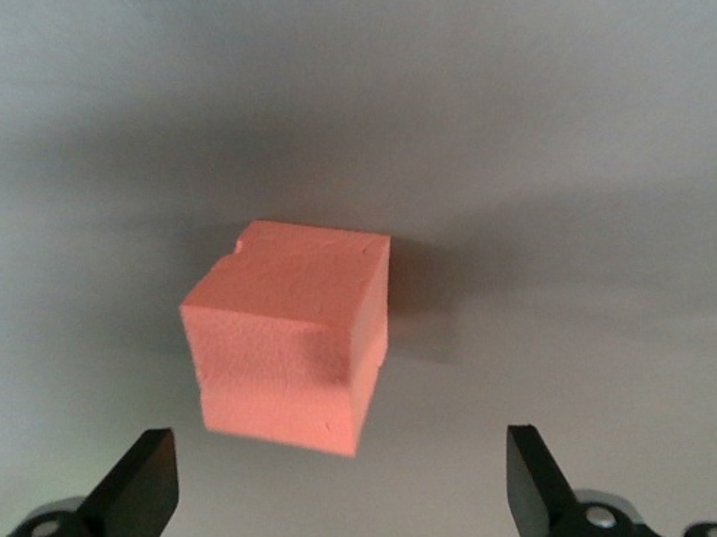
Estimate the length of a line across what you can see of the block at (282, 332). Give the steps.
True size ≈ 8.5 cm
Edge pixels: (270, 440), (295, 225)
Size in pixels = √((295 − 270)² + (440 − 225)²) = 216 px
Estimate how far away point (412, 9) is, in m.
0.192
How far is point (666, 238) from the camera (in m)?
0.211
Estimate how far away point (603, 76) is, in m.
0.189
